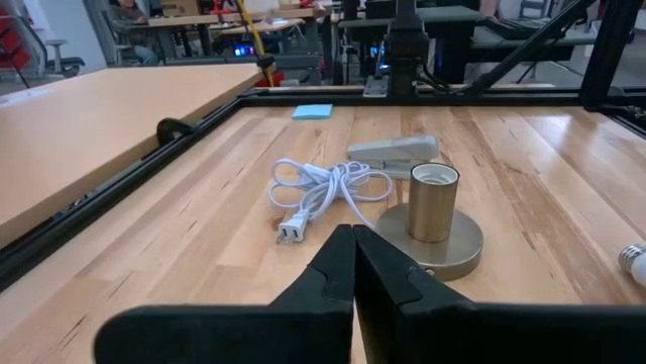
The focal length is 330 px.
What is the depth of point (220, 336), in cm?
3.5
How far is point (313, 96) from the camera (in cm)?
69.9
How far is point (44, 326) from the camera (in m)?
0.26
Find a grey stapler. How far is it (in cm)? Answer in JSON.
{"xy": [391, 156], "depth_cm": 41.0}
